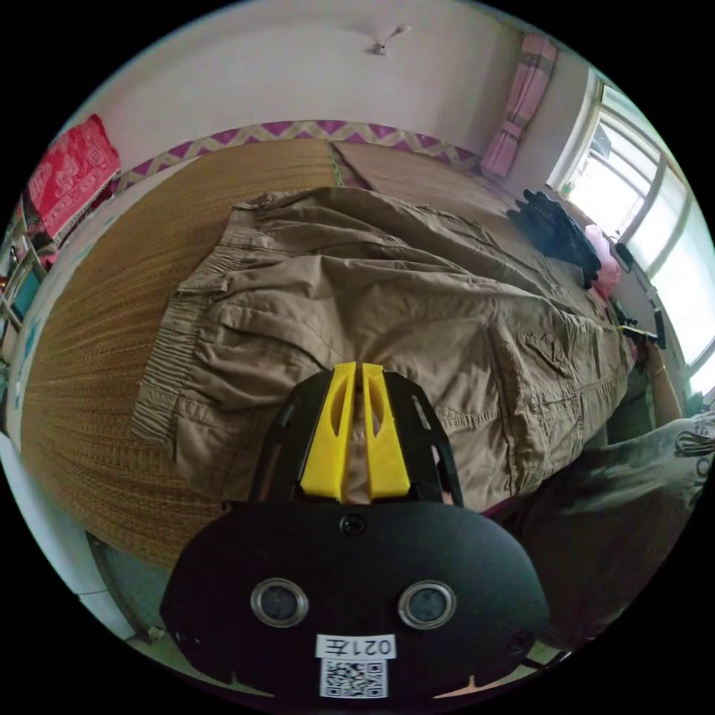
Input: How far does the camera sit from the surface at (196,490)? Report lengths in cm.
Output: 15.6 cm.
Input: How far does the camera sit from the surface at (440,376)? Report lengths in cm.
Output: 24.7 cm.
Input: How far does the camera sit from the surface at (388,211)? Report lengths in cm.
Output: 32.9 cm.
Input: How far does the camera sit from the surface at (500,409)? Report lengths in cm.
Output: 25.2 cm.
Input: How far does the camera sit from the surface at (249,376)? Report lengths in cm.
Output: 20.3 cm.
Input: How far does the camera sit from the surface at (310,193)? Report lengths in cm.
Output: 31.7 cm.
